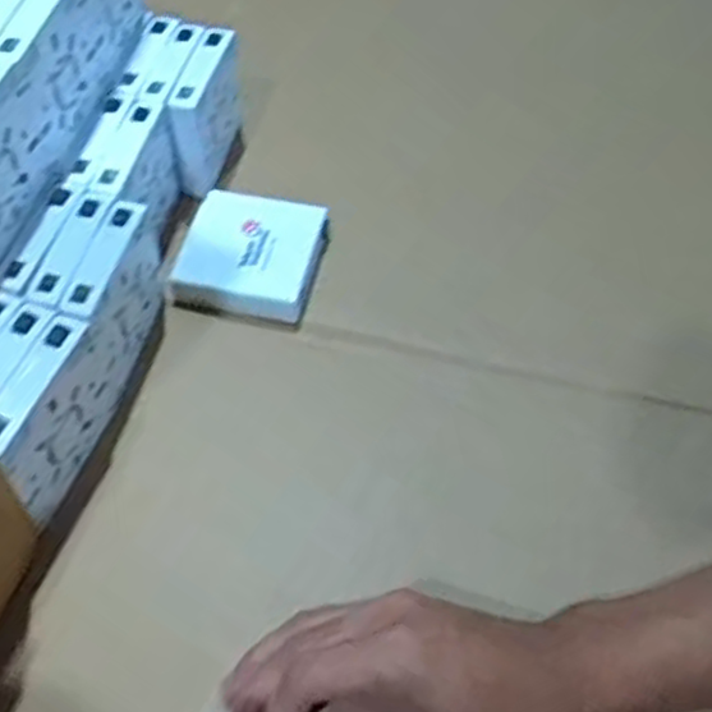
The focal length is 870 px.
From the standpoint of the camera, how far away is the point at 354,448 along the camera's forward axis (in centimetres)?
51.6

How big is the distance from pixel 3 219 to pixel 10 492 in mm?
153

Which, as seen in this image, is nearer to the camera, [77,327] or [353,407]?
[77,327]

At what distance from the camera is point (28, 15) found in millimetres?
457

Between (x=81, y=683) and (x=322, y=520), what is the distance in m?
0.15

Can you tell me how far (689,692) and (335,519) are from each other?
0.18 meters

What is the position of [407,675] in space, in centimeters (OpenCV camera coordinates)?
(2.0, 13.0, 38.0)

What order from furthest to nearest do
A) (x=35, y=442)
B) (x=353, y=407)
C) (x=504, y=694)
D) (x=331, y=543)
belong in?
(x=353, y=407) → (x=331, y=543) → (x=35, y=442) → (x=504, y=694)

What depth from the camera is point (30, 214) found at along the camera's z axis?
0.48 metres

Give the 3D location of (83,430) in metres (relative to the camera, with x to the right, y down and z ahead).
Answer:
(-0.153, 0.042, 0.485)

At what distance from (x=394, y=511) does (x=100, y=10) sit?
0.36 meters

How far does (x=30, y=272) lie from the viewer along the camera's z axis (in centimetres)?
46.4

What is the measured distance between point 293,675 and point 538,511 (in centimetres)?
17.2

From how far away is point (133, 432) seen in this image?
0.51 m

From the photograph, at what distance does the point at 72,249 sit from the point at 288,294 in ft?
0.46

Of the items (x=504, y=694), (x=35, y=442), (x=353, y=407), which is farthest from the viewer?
(x=353, y=407)

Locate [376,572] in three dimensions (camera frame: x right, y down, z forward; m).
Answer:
(0.009, 0.112, 0.479)

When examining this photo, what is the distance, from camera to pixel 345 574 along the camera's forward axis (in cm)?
47.1

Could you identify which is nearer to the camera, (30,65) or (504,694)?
(504,694)

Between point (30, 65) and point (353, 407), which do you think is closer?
point (30, 65)

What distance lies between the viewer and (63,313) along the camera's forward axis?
0.45 m

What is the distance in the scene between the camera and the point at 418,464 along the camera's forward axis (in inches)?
20.05

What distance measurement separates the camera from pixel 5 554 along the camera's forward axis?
43.0cm
